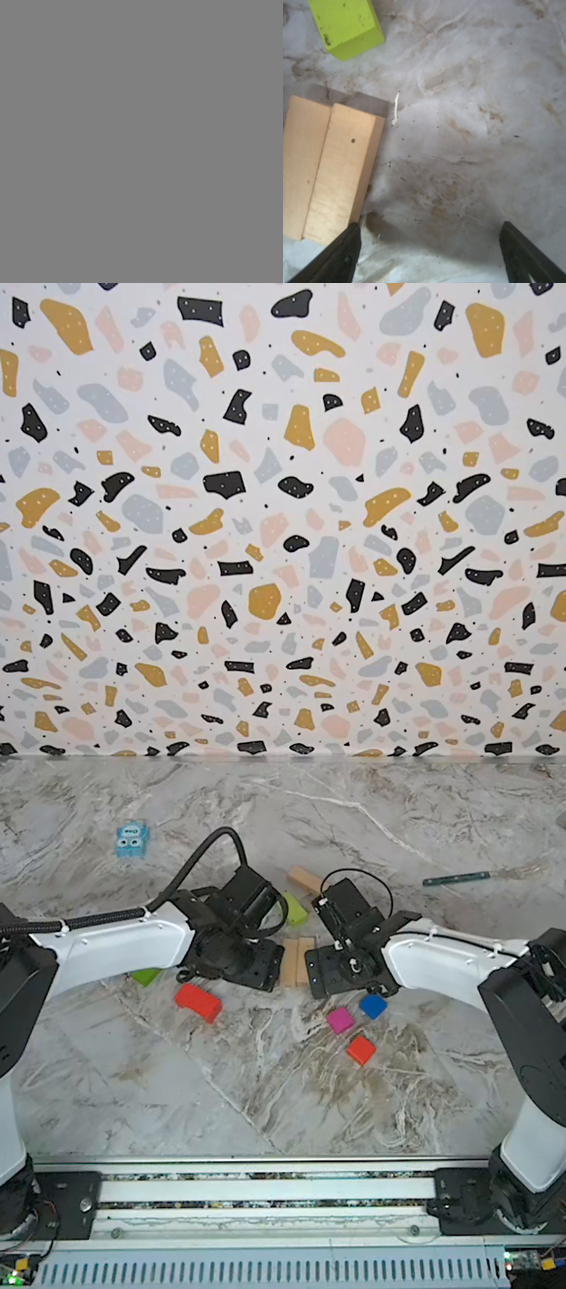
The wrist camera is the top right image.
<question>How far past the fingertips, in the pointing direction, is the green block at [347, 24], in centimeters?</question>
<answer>The forward offset of the green block at [347, 24] from the gripper's fingertips along the tool axis is 3.7 centimeters.</answer>
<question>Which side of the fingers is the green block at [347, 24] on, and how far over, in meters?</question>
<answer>With respect to the gripper tips, the lateral displacement of the green block at [347, 24] is 0.041 meters to the left.</answer>
